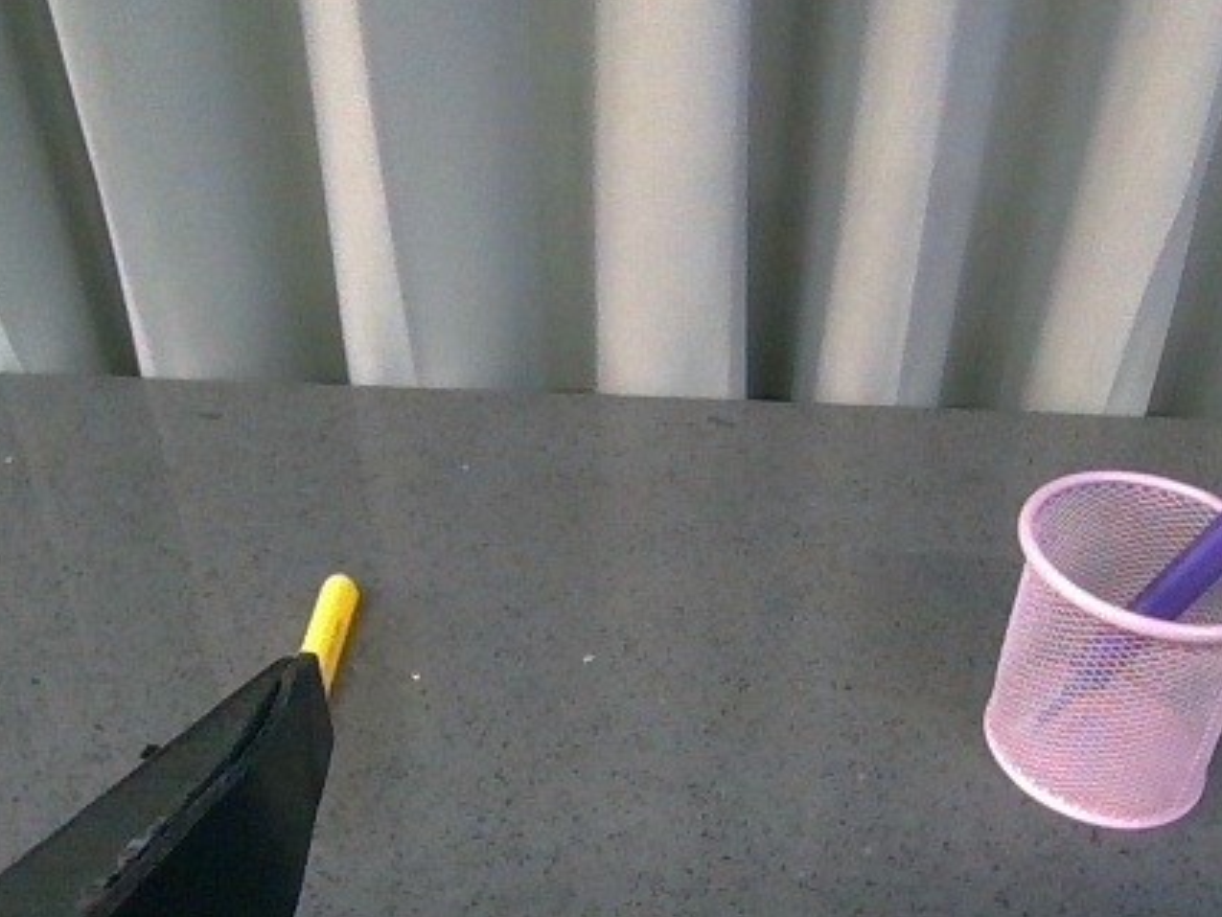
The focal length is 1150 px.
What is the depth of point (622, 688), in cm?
46.2
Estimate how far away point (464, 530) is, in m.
0.55
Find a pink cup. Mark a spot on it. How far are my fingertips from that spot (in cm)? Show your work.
Where the fingertips would meet: pixel (773, 698), depth: about 10.2 cm
Pink cup: pixel (1111, 699), depth: about 37.8 cm
Ahead = object depth - fingertip depth = 37.8 - 10.2 = 27.6 cm
Right of the fingertips: about 13.6 cm
Down from the fingertips: about 5.9 cm
Straight-line distance = sqrt(ahead^2 + right^2 + down^2) = sqrt(27.6^2 + 13.6^2 + 5.9^2) = 31.3 cm
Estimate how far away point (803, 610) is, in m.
0.51
